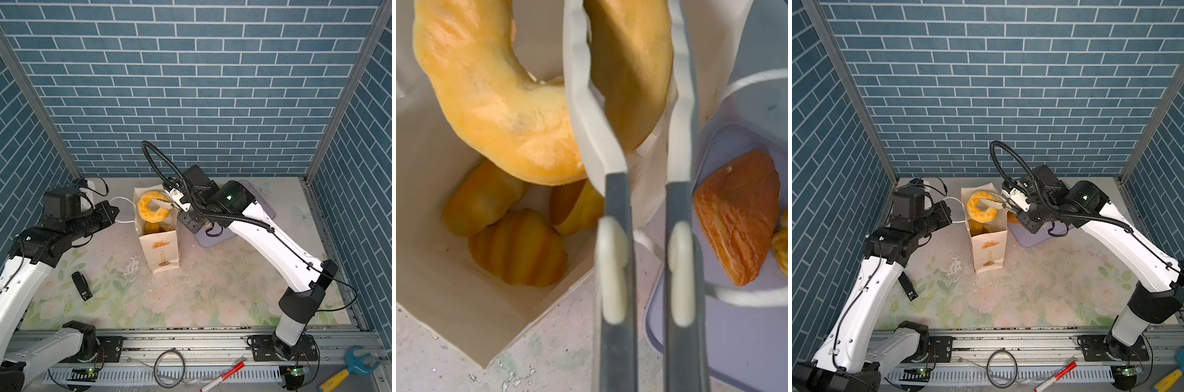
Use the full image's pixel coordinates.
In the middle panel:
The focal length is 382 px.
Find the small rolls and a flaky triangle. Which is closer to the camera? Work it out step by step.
Small rolls: pixel (518, 246), depth ≈ 35.2 cm
Flaky triangle: pixel (739, 215), depth ≈ 40.3 cm
Compare the depths: 35.2 < 40.3
Closer: small rolls
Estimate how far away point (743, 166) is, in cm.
43.6
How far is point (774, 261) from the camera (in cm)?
45.0
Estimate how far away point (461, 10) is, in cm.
12.8
